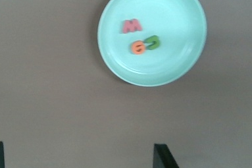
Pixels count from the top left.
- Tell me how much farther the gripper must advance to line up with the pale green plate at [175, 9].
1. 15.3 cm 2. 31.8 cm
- 2.
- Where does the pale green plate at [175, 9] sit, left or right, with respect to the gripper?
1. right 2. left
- 1.
